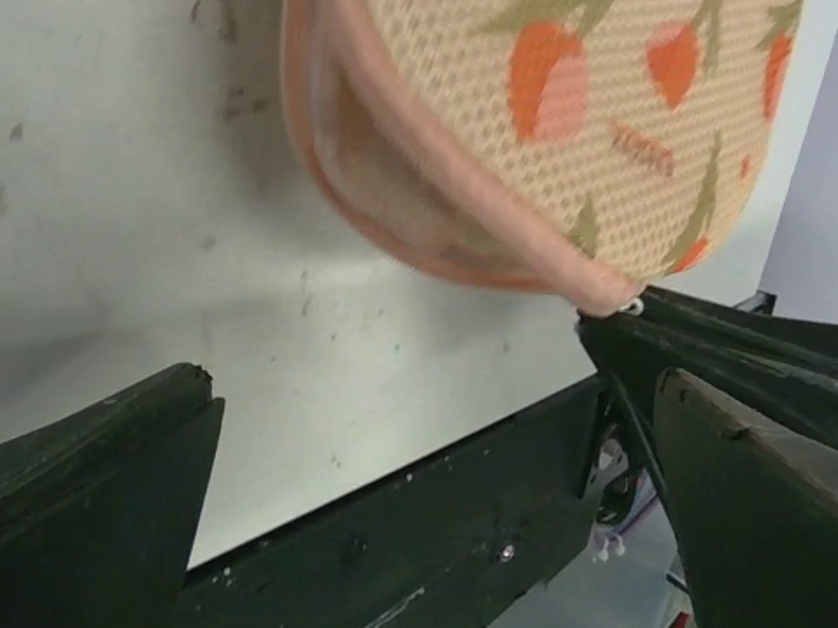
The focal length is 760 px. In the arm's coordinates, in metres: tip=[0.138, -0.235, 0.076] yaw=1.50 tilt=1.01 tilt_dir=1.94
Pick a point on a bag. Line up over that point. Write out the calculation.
Bag: at (546, 9)
Going straight down, the gripper lands at: (209, 286)
Gap right in the image ≈ 0.035 m
Gap up in the image ≈ 0.066 m
Image right, in the arm's axes = (cos(yaw), sin(yaw)) = (cos(1.50), sin(1.50)) = (0.071, 0.997)
Image up, in the arm's axes = (-sin(yaw), cos(yaw)) = (-0.997, 0.071)
Move = gap right × image right + gap up × image up = 0.035 × (0.071, 0.997) + 0.066 × (-0.997, 0.071) = (-0.063, 0.040) m
Target = tip + move = (0.138, -0.235) + (-0.063, 0.040) = (0.075, -0.195) m
Length of the move = √((-0.063)² + 0.040²) = 0.075 m
Lined up to begin with (within 0.02 m)? 0.075 ≥ 0.02, so no
